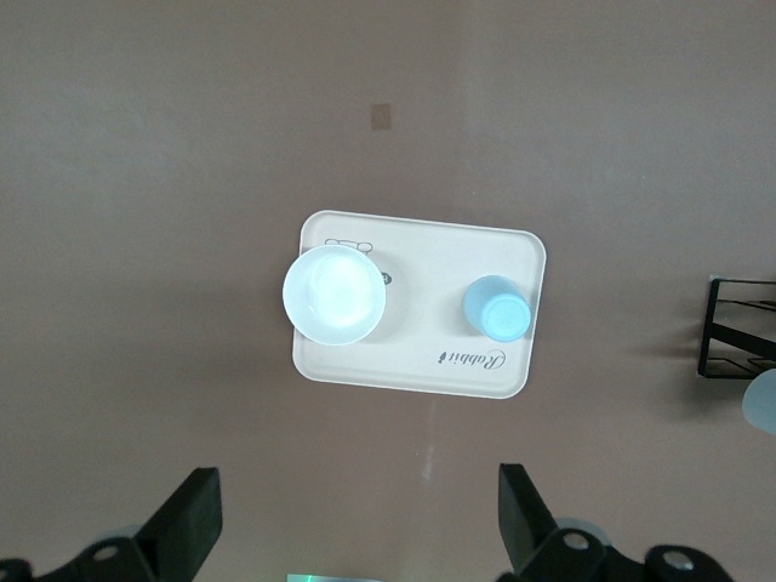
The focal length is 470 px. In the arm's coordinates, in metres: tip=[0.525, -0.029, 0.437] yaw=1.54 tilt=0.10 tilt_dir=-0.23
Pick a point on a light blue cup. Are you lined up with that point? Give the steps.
Light blue cup: pixel (497, 309)
Going straight down, the gripper lands at: (390, 279)
Error right in the picture ≈ 0.118 m
Error up in the picture ≈ -0.020 m
Picture right, in the arm's axes = (cos(yaw), sin(yaw)) = (cos(1.54), sin(1.54)) = (0.031, 1.000)
Picture up, in the arm's axes = (-sin(yaw), cos(yaw)) = (-1.000, 0.031)
Move = error right × picture right + error up × picture up = 0.118 × (0.031, 1.000) + (-0.020) × (-1.000, 0.031) = (0.024, 0.117) m
New position = tip + move = (0.525, -0.029) + (0.024, 0.117) = (0.549, 0.088) m
Length of the move = √(0.024² + 0.117²) = 0.119 m
Lined up (within 0.02 m)? 0.119 ≥ 0.02, so no
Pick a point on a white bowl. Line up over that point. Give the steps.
White bowl: pixel (332, 285)
Going straight down, the gripper lands at: (390, 279)
Error right in the picture ≈ -0.071 m
Error up in the picture ≈ -0.003 m
Picture right, in the arm's axes = (cos(yaw), sin(yaw)) = (cos(1.54), sin(1.54)) = (0.031, 1.000)
Picture up, in the arm's axes = (-sin(yaw), cos(yaw)) = (-1.000, 0.031)
Move = error right × picture right + error up × picture up = -0.071 × (0.031, 1.000) + (-0.003) × (-1.000, 0.031) = (0.001, -0.071) m
New position = tip + move = (0.525, -0.029) + (0.001, -0.071) = (0.526, -0.100) m
Length of the move = √(0.001² + (-0.071)²) = 0.071 m
Lined up already (within 0.02 m)? 0.071 ≥ 0.02, so no
